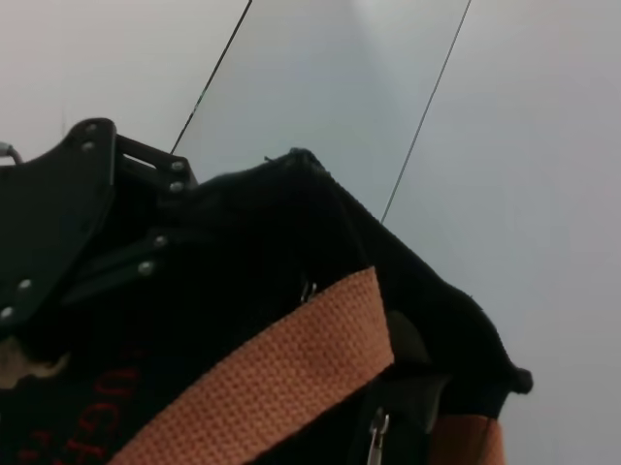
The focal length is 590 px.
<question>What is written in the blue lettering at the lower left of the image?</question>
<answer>The lettering is red, not blue, and only partly legible.</answer>
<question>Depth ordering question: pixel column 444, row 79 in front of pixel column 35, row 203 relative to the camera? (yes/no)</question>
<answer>No</answer>
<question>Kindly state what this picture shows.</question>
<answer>The picture shows a close view of a dark fabric item with orange-brown straps and zipper pulls, beside black mechanical parts and against a pale, paneled background.</answer>
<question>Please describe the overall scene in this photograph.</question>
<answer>A dark fabric item with wide orange-brown woven straps and metal zipper pulls fills much of the lower part of the view. Black mechanical parts with visible fasteners appear at the left, near some partly legible red lettering. The background is a plain, pale surface crossed by two thin dark lines.</answer>
